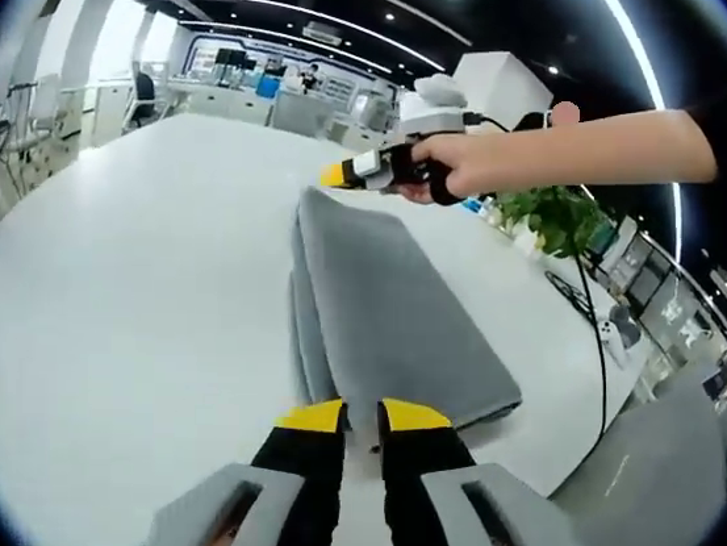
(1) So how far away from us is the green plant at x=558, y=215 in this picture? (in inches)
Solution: 27.0 inches.
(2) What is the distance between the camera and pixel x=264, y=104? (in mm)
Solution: 2076 millimeters.
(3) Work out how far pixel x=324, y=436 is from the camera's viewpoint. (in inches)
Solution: 3.2 inches.
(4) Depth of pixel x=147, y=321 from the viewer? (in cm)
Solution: 15.4 centimeters.
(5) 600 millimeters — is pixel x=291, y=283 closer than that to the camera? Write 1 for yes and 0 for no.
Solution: 1
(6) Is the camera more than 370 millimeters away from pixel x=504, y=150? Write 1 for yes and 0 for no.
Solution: 0
